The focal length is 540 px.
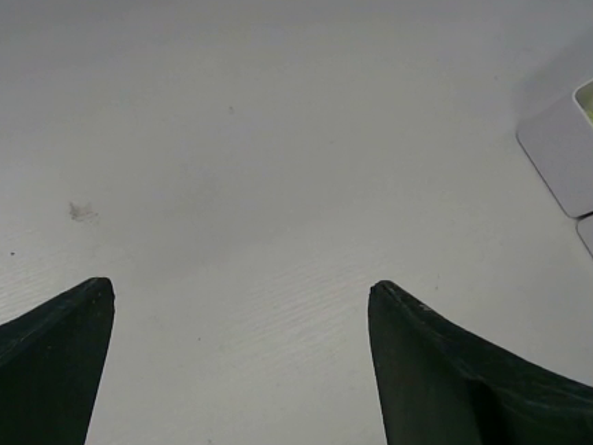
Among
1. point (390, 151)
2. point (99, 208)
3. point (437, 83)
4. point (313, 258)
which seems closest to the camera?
point (99, 208)

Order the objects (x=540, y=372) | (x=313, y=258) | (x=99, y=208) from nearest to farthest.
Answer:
1. (x=540, y=372)
2. (x=99, y=208)
3. (x=313, y=258)

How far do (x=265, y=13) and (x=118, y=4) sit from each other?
121 millimetres

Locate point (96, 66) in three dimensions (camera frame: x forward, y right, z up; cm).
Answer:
(39.8, -15.2, 11.8)

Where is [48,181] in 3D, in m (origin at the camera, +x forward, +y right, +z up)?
(0.361, -0.172, 0.028)

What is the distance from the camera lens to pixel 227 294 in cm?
37.3

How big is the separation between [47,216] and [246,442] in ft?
0.663

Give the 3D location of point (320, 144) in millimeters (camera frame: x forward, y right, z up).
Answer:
(432, 19, 62)

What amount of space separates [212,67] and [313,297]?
0.198 meters

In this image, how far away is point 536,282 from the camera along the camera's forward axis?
0.450 meters

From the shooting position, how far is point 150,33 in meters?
0.419

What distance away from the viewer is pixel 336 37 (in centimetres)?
47.0

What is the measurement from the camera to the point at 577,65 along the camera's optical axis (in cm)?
54.1

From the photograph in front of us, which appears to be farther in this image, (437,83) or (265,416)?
(437,83)

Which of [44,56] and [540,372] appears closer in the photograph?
[540,372]

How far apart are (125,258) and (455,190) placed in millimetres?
270

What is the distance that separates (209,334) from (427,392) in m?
0.279

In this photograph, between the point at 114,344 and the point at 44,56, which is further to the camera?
the point at 44,56

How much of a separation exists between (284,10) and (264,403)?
0.322 metres

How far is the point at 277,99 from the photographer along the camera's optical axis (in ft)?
1.423

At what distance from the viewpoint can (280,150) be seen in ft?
1.378

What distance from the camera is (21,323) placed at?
103mm

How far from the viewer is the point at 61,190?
36.2 centimetres
